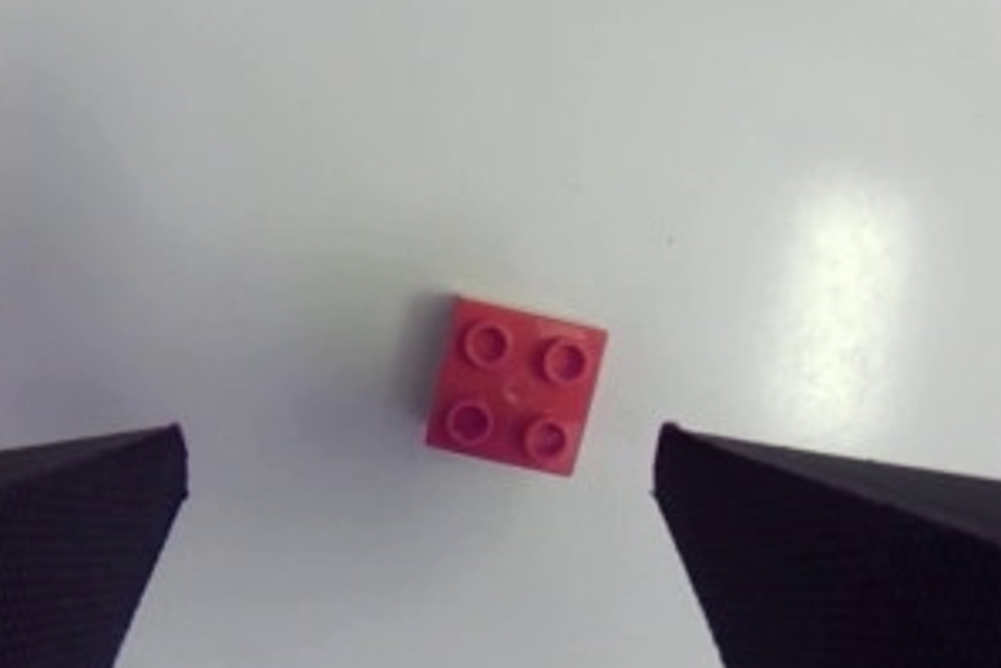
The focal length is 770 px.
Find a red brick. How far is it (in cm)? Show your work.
Location: (515, 384)
Edge pixels: (439, 371), (590, 404)
Size in the image = √((590 - 439)² + (404 - 371)²) = 155 px
Actual size ≈ 3.2 cm
Depth = focal length × actual size / size in the image = 770 × 3.2 / 155 = 15.9 cm
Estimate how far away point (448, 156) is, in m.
0.17
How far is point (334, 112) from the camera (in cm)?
17.5
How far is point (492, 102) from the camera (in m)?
0.17
